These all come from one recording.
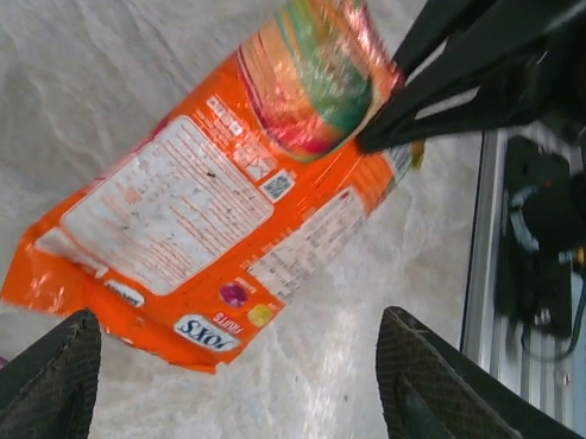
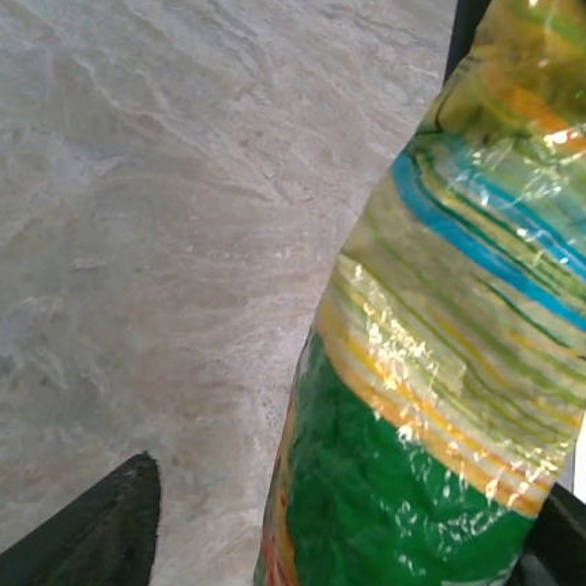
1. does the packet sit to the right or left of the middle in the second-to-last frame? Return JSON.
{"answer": "left"}
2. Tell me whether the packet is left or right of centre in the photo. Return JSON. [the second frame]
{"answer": "right"}
